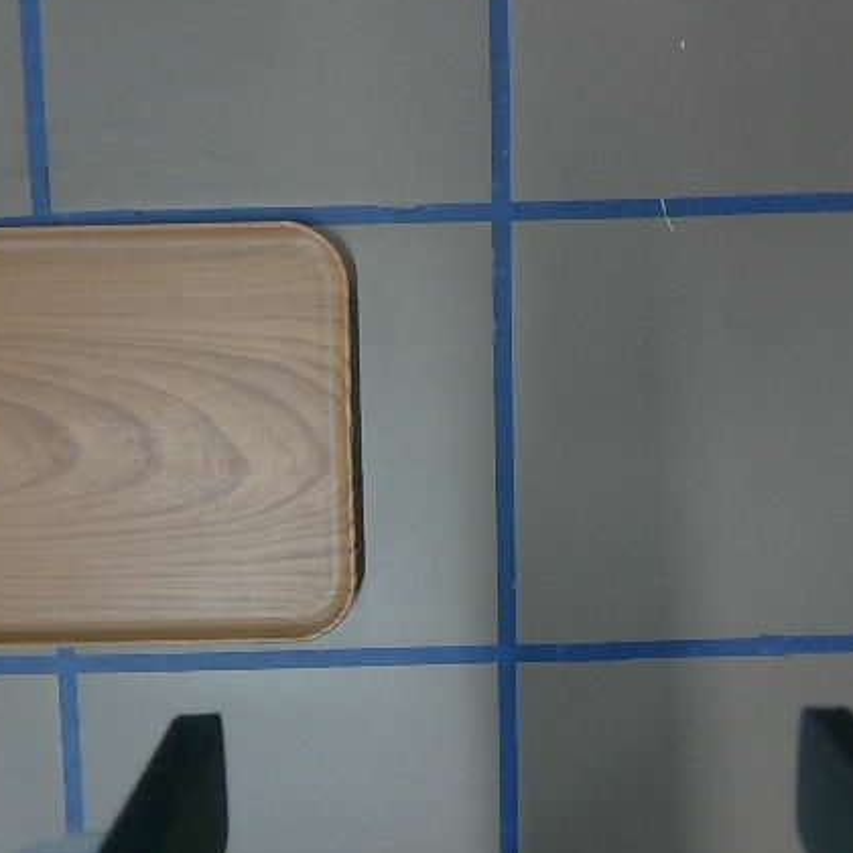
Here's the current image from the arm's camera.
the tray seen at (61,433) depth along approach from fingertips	35 cm.
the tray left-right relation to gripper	Left.
